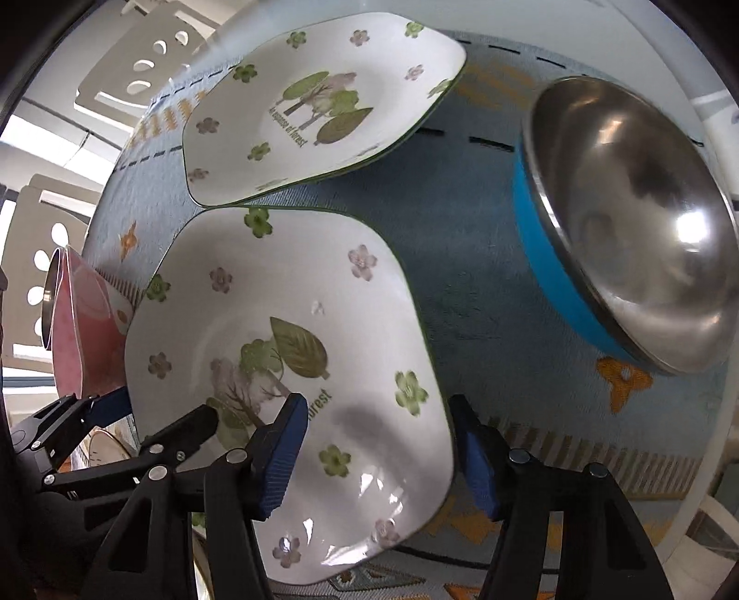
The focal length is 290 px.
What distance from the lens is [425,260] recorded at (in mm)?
122

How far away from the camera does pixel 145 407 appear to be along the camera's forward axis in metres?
0.140

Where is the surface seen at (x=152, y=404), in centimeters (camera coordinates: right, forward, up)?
(-14.2, 14.0, -5.5)

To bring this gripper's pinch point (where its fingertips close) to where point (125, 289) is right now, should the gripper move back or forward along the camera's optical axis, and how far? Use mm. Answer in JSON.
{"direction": "forward", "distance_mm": 44}

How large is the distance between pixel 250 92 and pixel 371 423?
0.229 m

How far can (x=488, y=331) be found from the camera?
0.113 metres

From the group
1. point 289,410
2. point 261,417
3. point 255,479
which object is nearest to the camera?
point 255,479

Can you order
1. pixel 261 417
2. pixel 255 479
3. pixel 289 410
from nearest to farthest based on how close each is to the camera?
pixel 255 479 → pixel 289 410 → pixel 261 417

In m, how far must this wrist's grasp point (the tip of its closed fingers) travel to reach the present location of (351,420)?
0.014

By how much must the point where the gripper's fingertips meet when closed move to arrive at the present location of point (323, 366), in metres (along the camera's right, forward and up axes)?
(-0.023, 0.002, 0.015)

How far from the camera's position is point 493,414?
4.29 inches

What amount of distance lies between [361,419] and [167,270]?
139mm

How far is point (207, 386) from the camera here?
0.470 ft

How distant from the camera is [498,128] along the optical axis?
116 millimetres

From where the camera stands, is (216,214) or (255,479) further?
(216,214)

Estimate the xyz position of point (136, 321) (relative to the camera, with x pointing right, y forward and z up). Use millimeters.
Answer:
(-155, 143, -1)

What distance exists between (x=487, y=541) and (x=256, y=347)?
6.23 inches

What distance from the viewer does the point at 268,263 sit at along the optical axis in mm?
127

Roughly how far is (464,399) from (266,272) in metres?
0.105

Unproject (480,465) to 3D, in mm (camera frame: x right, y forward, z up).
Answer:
(33, 72, -43)

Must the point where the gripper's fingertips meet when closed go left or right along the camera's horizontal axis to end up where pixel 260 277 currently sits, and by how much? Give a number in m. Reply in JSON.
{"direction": "left", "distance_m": 0.055}

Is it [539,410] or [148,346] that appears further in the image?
[148,346]

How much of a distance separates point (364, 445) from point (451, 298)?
0.075m

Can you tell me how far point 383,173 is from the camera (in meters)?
0.131

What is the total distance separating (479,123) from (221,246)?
5.99 inches

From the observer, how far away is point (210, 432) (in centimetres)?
12.9

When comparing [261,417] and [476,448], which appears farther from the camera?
[261,417]
